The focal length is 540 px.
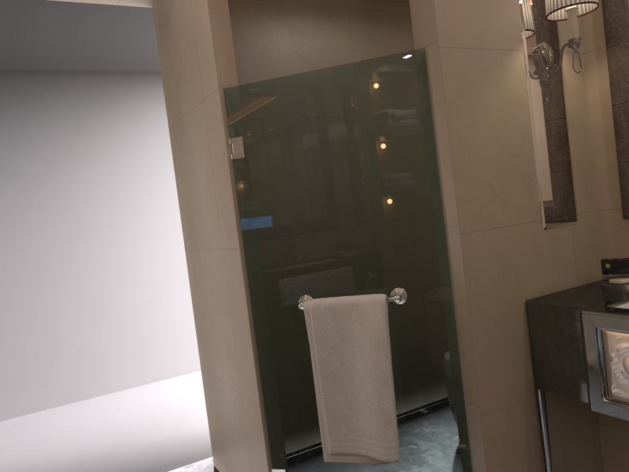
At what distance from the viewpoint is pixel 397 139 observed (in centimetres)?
534

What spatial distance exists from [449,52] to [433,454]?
3.56 meters

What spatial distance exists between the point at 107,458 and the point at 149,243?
1.95 meters

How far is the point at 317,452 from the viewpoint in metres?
4.94

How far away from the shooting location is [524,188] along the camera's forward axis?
6.66ft

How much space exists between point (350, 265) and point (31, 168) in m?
2.87

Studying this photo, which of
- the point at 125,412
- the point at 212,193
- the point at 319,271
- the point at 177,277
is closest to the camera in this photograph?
the point at 212,193

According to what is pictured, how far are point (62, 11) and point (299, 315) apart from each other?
323cm

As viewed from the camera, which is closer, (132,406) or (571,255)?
(571,255)

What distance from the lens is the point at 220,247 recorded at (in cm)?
235

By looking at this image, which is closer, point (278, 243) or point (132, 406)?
point (132, 406)

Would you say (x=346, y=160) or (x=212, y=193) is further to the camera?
(x=346, y=160)

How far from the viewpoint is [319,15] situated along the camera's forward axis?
3.08m

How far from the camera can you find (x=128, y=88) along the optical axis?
4.62 meters

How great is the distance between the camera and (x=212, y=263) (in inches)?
97.6

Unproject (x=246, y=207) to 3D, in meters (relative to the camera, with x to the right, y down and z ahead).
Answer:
(-0.65, -0.27, 5.22)

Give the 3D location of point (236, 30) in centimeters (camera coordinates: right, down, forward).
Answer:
(-41, -107, 284)

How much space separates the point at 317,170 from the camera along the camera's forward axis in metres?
5.47

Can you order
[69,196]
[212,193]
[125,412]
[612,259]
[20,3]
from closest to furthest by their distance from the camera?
[612,259], [212,193], [20,3], [125,412], [69,196]

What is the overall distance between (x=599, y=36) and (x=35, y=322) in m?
4.17

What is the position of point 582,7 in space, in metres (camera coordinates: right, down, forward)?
(0.99, -0.84, 2.01)

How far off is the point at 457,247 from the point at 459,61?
0.64m

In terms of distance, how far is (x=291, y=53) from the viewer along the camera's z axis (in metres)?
2.99
